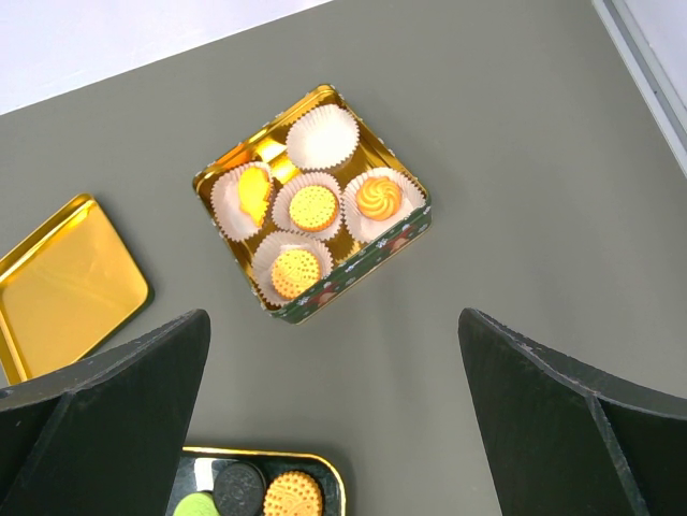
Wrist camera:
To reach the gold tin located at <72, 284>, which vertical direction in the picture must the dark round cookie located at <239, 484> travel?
Up.

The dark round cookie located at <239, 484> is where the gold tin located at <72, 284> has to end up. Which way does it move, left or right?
Right.

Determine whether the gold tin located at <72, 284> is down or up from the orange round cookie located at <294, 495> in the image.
Up.

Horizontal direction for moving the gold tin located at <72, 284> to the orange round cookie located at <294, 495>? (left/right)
Right.

